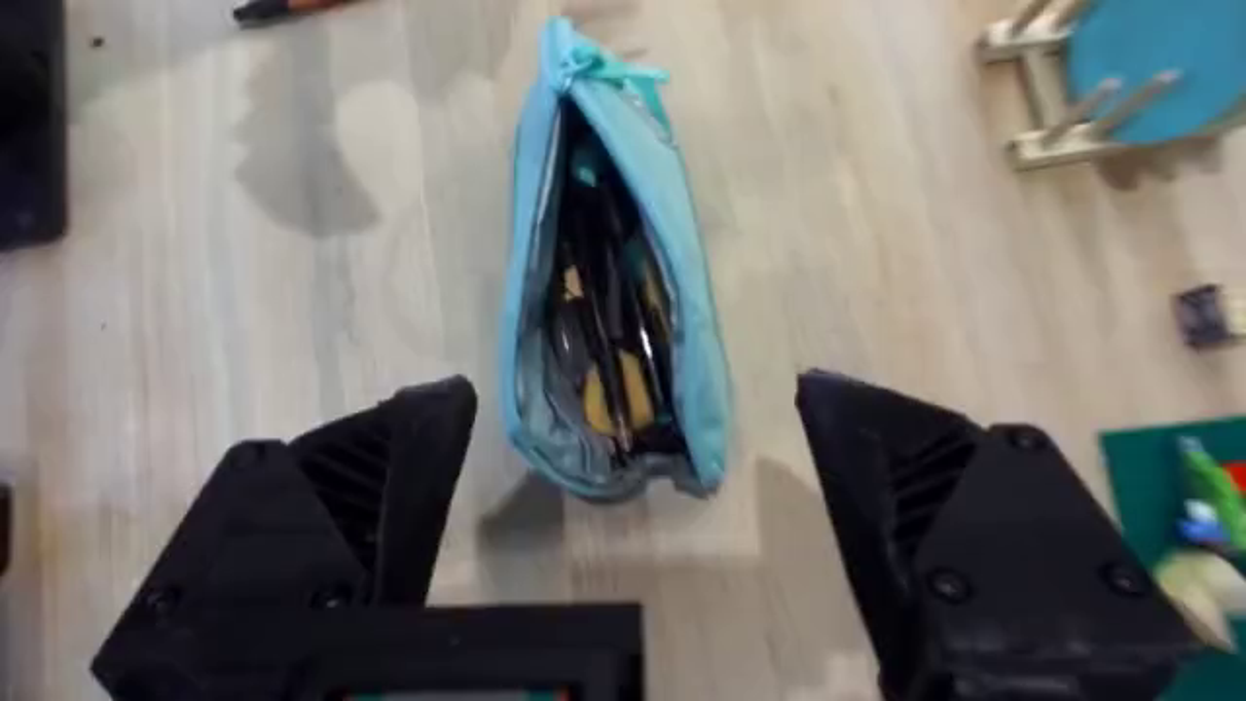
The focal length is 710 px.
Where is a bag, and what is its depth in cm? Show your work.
Pixel: (616, 396)
Edges: (615, 59), (615, 499)
Span in the image = 499 - 59 = 440 px
Real span ≈ 19.6 cm
Distance from the camera = focal length × real span / span in the image = 710 × 19.6 / 440 = 31.6 cm
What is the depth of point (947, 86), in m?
0.408
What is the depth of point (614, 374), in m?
0.344
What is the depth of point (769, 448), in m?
0.367
